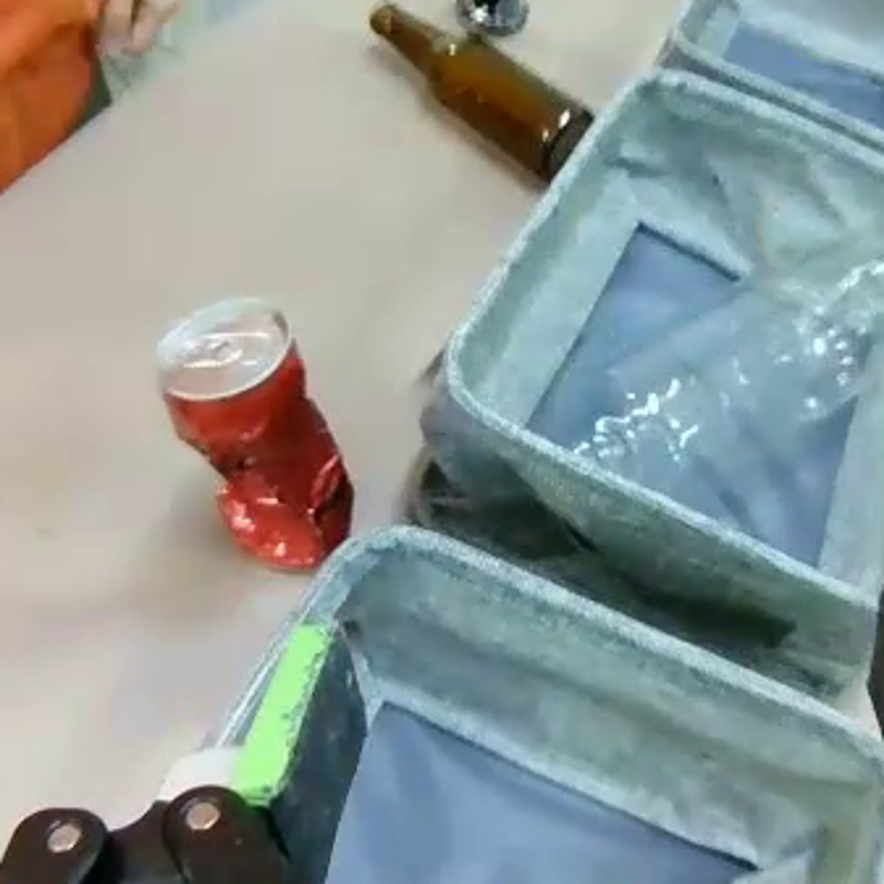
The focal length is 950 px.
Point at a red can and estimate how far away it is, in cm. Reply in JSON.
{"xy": [232, 373], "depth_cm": 32.6}
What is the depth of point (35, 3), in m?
0.500
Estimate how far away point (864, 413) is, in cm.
49.0
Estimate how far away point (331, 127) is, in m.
0.613
